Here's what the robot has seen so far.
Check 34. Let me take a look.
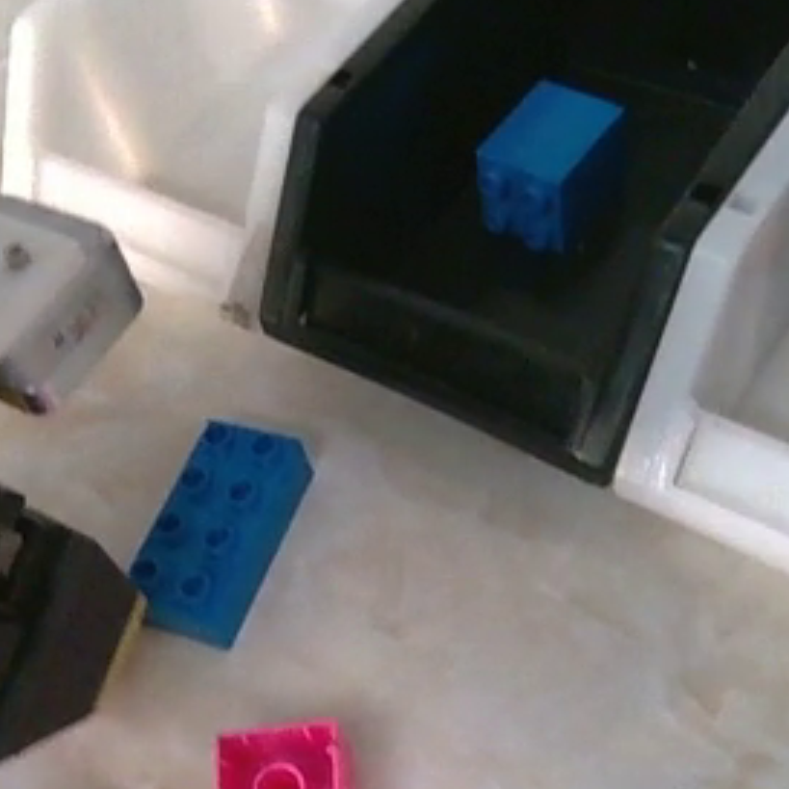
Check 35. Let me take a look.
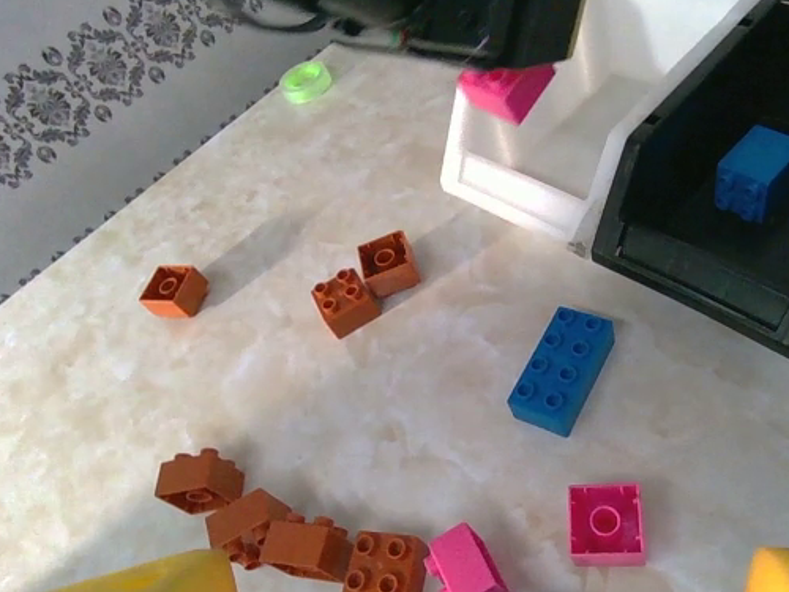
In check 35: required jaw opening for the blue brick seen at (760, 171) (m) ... 0.034
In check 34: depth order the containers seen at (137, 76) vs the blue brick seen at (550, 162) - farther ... containers
